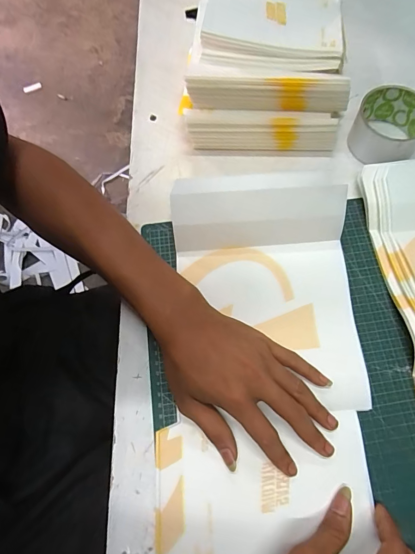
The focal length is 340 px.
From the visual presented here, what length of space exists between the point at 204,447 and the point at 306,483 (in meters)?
0.093

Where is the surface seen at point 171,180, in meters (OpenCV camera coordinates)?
(-0.043, -0.116, 0.429)

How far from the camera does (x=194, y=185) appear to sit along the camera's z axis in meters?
0.342

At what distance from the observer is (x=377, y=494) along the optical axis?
274mm

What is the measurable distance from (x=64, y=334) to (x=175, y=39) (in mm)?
467

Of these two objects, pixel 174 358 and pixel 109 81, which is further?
pixel 109 81

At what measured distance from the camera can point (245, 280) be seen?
353 mm

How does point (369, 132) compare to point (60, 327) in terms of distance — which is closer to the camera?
point (369, 132)

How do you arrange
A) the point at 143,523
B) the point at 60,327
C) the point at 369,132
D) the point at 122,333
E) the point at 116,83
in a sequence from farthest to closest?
the point at 116,83 > the point at 60,327 > the point at 369,132 > the point at 122,333 > the point at 143,523

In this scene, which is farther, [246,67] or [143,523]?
[246,67]

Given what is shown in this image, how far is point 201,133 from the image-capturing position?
0.413m

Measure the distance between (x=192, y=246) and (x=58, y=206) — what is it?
13.1 centimetres

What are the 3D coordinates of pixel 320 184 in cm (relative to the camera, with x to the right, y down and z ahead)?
(11.2, -9.0, 33.3)

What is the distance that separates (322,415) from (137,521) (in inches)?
7.14

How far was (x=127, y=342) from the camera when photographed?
1.130 feet

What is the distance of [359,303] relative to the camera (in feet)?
1.129

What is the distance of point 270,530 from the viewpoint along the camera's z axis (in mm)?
263

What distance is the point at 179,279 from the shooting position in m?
0.312

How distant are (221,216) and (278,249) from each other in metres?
0.070

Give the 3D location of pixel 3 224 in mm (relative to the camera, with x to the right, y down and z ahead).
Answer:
(-704, -179, 1250)

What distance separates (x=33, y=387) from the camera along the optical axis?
0.415 m

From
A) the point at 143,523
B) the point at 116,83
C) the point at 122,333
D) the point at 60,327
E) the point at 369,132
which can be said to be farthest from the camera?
the point at 116,83

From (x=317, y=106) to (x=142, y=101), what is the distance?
0.757 feet
